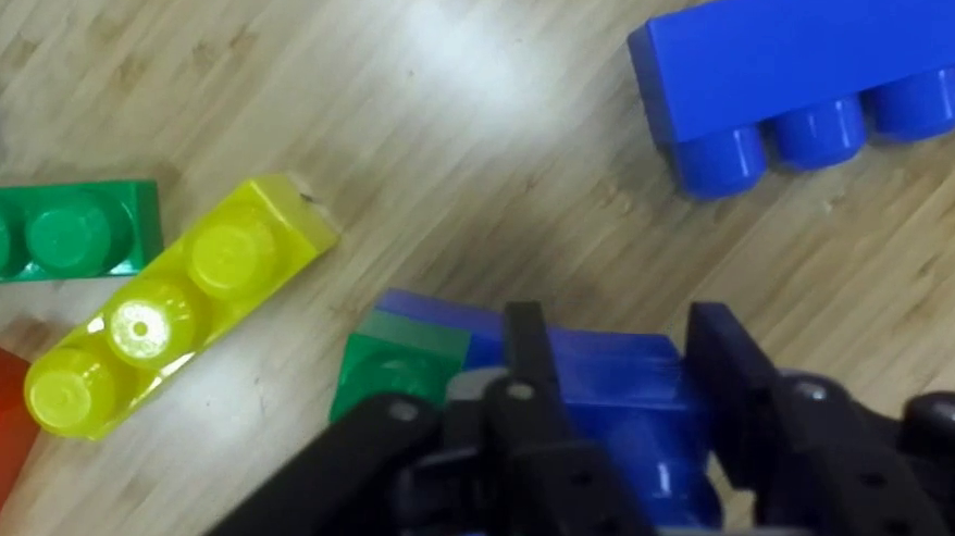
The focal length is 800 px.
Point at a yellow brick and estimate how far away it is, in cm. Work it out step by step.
Pixel: (263, 235)
Edges: (141, 273), (204, 348)
Apparent size = sqrt((204 - 141)**2 + (348 - 273)**2) = 98 px
Physical size ~ 2.8 cm
Distance from the camera = focal length * physical size / apparent size = 800 * 2.8 / 98 = 22.9 cm
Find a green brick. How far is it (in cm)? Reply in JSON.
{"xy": [40, 232], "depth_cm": 23.5}
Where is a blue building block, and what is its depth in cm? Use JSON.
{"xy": [857, 41], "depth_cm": 23.2}
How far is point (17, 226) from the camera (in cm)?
24.4
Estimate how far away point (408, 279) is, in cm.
27.6
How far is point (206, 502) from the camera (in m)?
0.289
